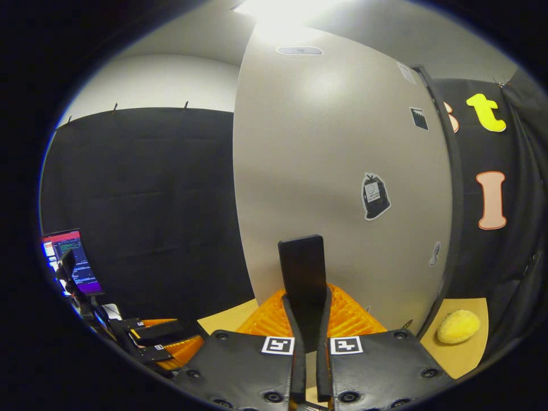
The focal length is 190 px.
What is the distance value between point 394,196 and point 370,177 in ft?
0.123

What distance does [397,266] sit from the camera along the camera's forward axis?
157 mm

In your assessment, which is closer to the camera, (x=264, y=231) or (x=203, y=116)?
(x=264, y=231)

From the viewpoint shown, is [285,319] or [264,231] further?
[264,231]

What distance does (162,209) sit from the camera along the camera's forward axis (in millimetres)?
720

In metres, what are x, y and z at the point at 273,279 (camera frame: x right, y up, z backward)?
(-0.003, -0.066, -0.134)

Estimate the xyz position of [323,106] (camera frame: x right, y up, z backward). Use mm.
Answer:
(39, 102, -138)

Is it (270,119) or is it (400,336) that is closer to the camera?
(400,336)

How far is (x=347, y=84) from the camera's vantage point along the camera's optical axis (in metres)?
0.140

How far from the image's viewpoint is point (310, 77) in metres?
0.135

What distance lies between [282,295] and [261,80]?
8.01 inches

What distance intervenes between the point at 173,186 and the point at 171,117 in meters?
0.420

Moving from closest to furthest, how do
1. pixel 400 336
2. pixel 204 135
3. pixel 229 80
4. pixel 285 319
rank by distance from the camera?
1. pixel 400 336
2. pixel 285 319
3. pixel 204 135
4. pixel 229 80

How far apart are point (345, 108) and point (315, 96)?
1.26 inches

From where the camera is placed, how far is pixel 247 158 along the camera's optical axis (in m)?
0.128

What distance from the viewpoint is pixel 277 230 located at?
0.443 ft

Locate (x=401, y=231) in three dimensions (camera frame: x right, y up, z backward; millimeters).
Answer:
(131, -31, -155)

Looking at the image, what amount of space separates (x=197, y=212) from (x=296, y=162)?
0.762 m

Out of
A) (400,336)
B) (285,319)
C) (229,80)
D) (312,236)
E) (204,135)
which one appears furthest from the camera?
(229,80)

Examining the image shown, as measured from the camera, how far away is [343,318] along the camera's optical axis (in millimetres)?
88

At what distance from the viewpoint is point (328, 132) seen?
0.140 m

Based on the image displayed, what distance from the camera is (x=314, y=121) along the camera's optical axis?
0.452 feet

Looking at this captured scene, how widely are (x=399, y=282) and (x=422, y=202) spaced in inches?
4.50
